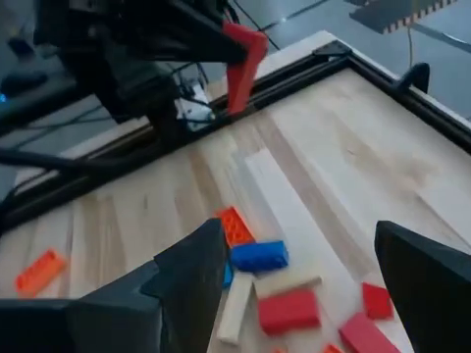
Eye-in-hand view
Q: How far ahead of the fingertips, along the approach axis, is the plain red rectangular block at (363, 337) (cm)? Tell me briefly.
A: 12.9 cm forward.
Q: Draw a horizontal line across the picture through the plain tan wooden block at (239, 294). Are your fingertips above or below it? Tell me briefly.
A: The fingertips appear above the plain tan wooden block at (239, 294) in the picture.
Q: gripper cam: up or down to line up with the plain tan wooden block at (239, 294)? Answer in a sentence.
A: Head down to aim at the plain tan wooden block at (239, 294).
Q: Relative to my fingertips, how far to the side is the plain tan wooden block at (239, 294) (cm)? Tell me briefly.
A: My estimate is 5.1 cm left.
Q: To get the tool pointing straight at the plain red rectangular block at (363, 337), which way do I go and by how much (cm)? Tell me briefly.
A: You'd go 7.2 cm right and 18.6 cm down.
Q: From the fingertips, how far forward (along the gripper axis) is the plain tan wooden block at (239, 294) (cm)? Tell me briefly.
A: Estimated 20.4 cm.
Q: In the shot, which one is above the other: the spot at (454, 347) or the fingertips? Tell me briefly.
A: In the shot, the fingertips are above the spot at (454, 347).
